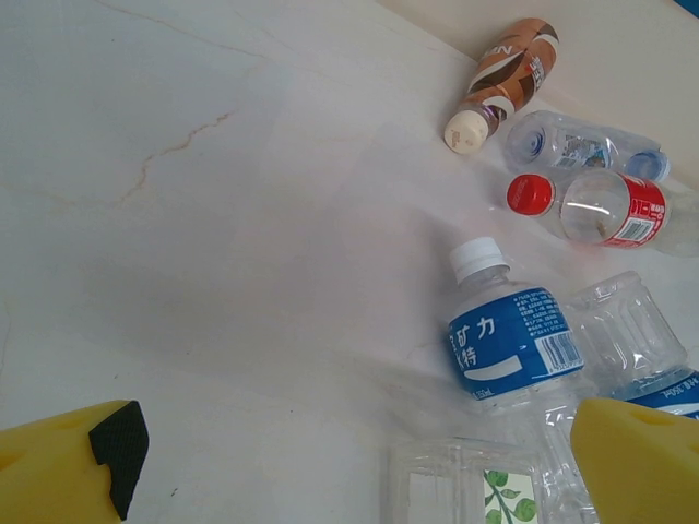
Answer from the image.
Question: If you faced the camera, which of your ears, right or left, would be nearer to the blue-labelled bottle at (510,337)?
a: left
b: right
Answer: a

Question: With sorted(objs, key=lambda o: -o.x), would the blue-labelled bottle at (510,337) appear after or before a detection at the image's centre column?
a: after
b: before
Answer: b

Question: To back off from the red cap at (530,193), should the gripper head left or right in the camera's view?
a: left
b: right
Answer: a

